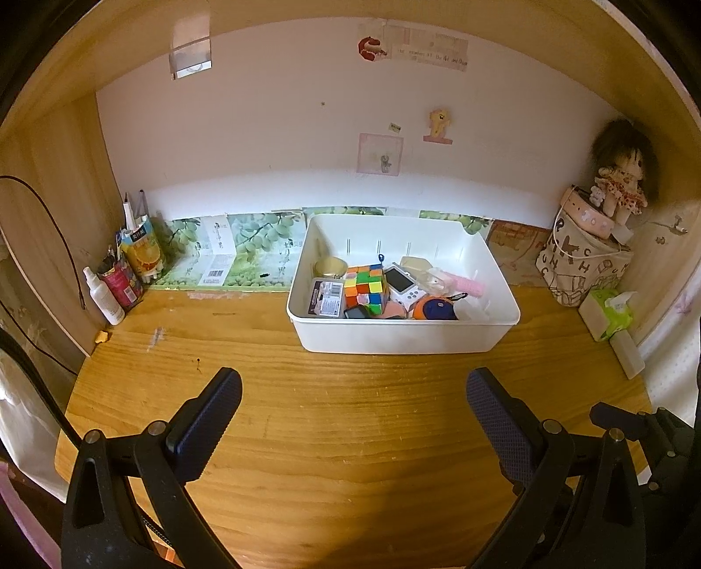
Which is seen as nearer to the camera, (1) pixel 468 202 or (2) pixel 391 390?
(2) pixel 391 390

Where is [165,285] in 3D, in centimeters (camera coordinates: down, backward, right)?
(-1.5, -46.7, -38.6)

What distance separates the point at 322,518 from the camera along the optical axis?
0.219 m

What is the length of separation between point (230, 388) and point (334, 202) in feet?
1.364

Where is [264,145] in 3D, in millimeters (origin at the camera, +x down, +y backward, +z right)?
(-243, -379, -141)

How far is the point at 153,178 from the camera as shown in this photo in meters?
0.394

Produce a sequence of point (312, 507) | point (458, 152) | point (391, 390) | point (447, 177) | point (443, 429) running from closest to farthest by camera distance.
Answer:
1. point (312, 507)
2. point (443, 429)
3. point (391, 390)
4. point (458, 152)
5. point (447, 177)

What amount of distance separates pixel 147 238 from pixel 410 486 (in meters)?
0.603

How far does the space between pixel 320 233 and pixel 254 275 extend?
0.149m

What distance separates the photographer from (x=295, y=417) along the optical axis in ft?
1.012

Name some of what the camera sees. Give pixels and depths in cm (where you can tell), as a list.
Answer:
- small white handheld game (405, 282): 44.2 cm
- white plastic bin (394, 337): 33.6 cm
- tissue pack (611, 310)
- multicoloured puzzle cube (366, 286): 37.9 cm
- doll (622, 179)

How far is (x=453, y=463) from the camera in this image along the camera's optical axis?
264 mm

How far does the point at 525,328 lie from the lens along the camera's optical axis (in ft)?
1.342

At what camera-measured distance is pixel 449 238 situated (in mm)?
499

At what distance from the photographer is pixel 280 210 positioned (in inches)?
18.24

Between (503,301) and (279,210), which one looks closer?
(503,301)

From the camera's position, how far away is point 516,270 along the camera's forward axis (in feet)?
1.690

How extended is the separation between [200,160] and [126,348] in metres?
0.365
